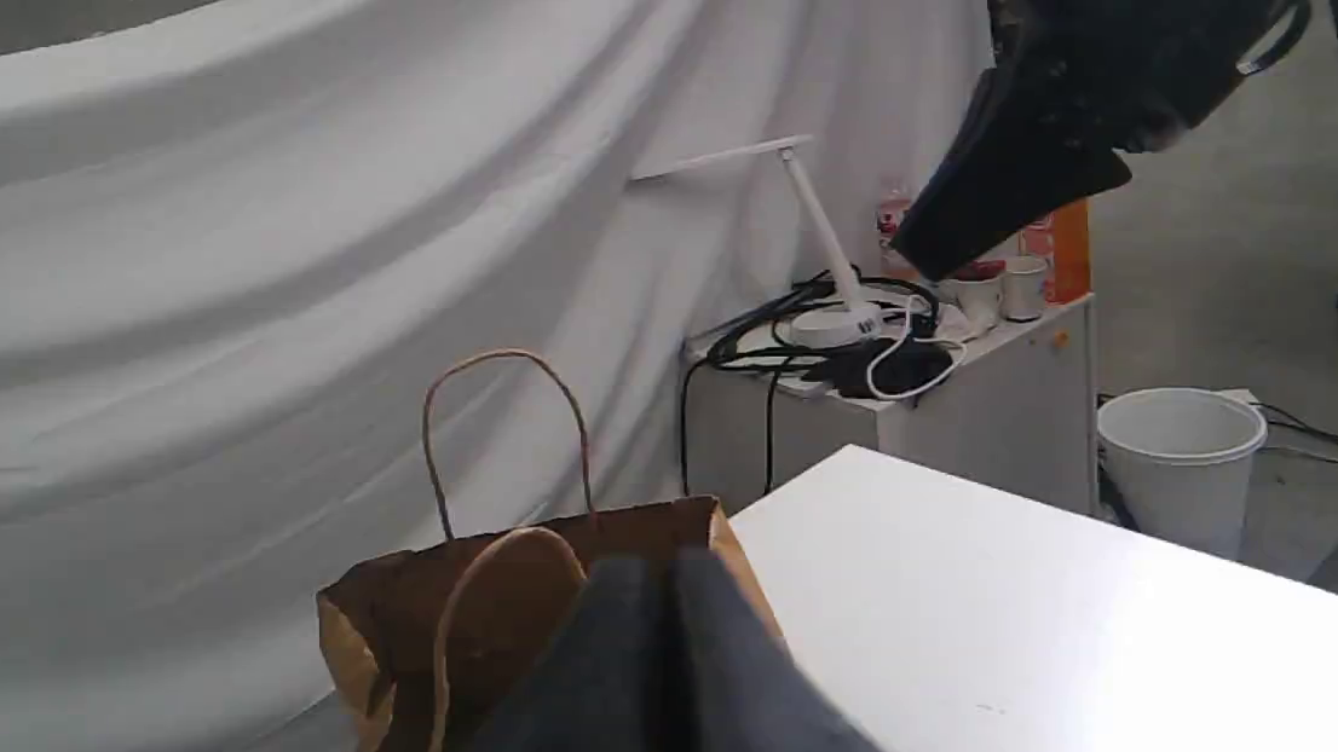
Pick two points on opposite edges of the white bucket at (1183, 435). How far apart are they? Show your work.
Physical size ≈ 25.9 cm
Opposite edges: (1105, 448), (1248, 482)
Size in the image = √((1248 − 1105)² + (482 − 448)²) = 147 px
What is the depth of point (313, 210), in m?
1.217
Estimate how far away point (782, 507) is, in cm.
104.0
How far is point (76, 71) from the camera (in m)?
1.048
